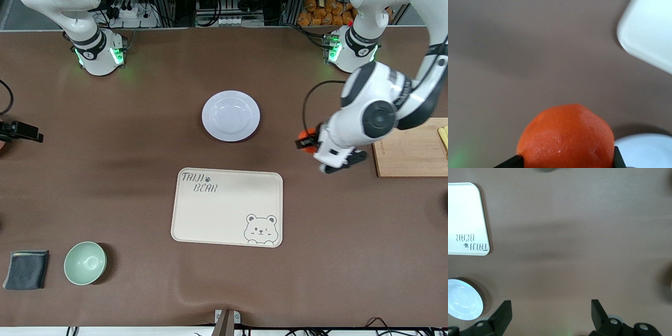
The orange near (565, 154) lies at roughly 12.2 centimetres from the camera.
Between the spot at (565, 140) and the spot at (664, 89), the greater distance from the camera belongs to the spot at (664, 89).
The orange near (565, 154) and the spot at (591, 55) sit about 22.9 centimetres from each other.
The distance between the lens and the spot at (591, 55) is 32.6 centimetres.
